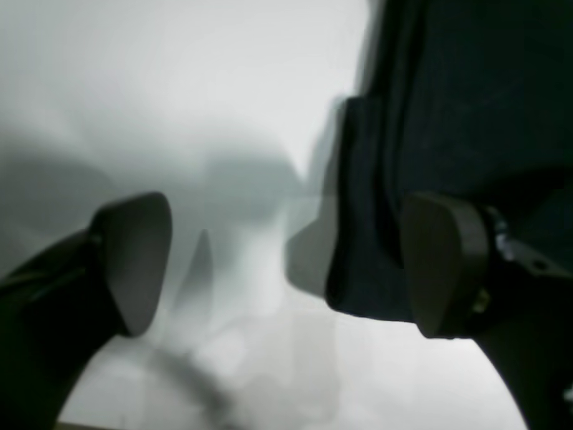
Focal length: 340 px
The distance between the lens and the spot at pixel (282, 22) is 16 cm.
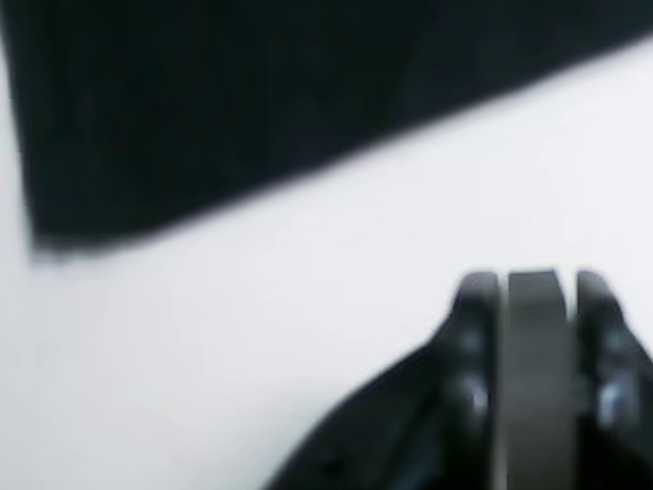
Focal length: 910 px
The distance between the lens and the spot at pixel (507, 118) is 19 cm.
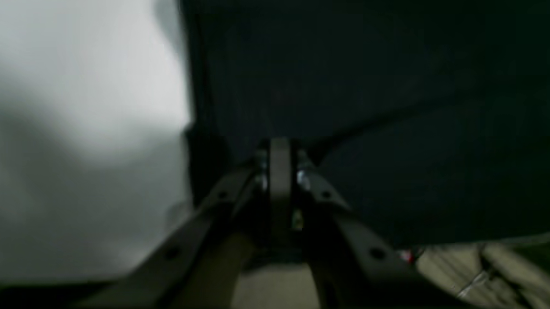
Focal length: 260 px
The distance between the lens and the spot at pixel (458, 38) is 18 cm.
